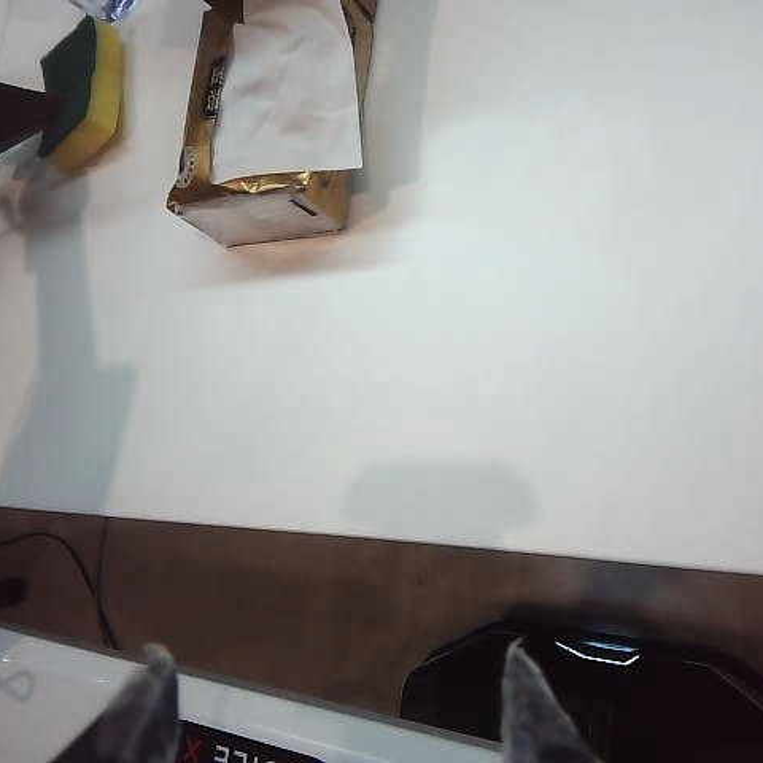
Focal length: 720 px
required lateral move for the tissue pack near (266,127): Left.
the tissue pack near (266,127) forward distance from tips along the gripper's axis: 0.348 m.
